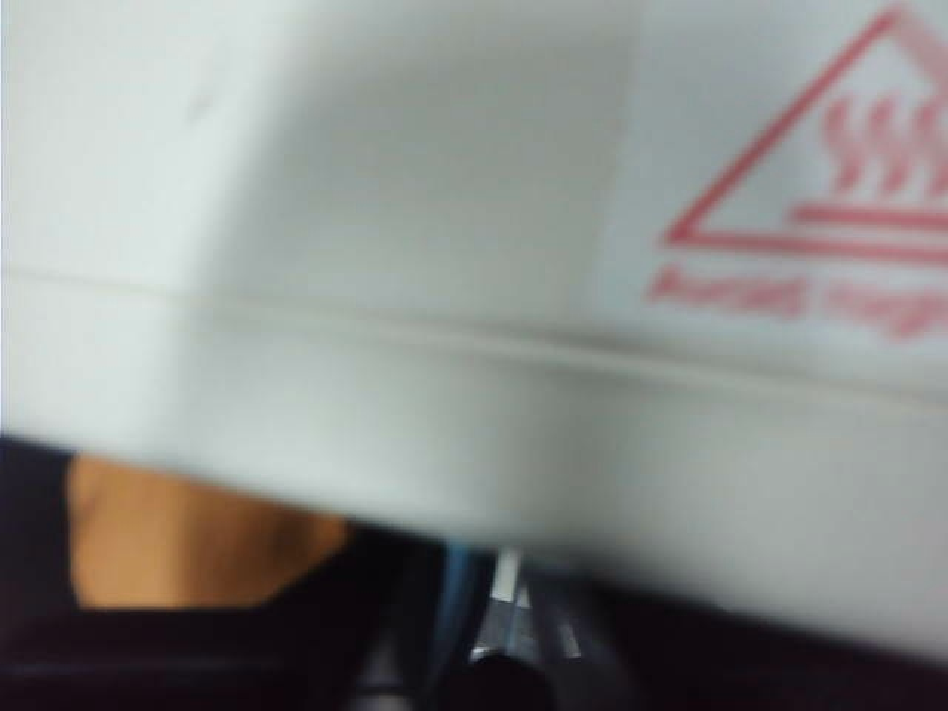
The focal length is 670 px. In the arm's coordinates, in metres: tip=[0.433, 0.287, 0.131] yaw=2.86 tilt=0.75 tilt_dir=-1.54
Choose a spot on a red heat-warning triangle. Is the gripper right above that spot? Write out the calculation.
Red heat-warning triangle: at (821, 171)
Where the gripper would land: (485, 482)
Gap right in the image ≈ 0.059 m
Gap up in the image ≈ 0.036 m
Image right, in the arm's axes = (cos(yaw), sin(yaw)) = (cos(2.86), sin(2.86)) = (-0.961, 0.278)
Image up, in the arm's axes = (-sin(yaw), cos(yaw)) = (-0.278, -0.961)
Move = gap right × image right + gap up × image up = 0.059 × (-0.961, 0.278) + 0.036 × (-0.278, -0.961) = (-0.067, -0.018) m
Goal = tip + move = (0.433, 0.287) + (-0.067, -0.018) = (0.366, 0.269) m
Distance to move = √((-0.067)² + (-0.018)²) = 0.069 m
Lined up (within 0.02 m)? 0.069 ≥ 0.02, so no
